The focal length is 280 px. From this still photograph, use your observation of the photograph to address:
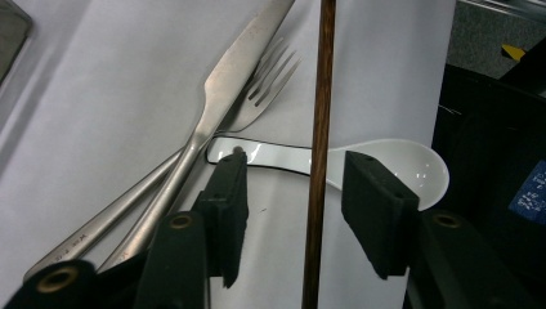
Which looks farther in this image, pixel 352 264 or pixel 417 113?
pixel 417 113

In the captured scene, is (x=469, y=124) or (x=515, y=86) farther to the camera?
(x=515, y=86)

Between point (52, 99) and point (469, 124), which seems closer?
point (52, 99)

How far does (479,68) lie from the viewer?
3.076 feet

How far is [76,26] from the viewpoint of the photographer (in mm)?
181

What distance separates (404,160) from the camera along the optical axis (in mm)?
158

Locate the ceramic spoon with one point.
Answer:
(393,165)

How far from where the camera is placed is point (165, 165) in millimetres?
163

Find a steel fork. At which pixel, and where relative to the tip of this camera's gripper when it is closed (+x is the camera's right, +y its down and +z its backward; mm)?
(268,90), offset (-12, -48, -63)

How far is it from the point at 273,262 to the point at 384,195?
0.331 ft

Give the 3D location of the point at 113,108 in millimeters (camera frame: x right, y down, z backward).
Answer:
(-98, -28, -171)

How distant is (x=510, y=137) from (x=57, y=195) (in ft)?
1.082

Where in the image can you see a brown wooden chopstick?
(320,116)

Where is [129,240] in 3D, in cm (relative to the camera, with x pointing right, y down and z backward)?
(-7.9, 4.7, -15.3)

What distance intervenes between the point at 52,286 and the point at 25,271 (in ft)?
0.457

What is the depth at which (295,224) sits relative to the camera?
0.536ft

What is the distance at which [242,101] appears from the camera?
172mm

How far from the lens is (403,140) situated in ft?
0.526

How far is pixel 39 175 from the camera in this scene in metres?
0.160

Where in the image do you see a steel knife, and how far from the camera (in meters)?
(222, 97), 0.163 meters

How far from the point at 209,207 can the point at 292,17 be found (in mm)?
165
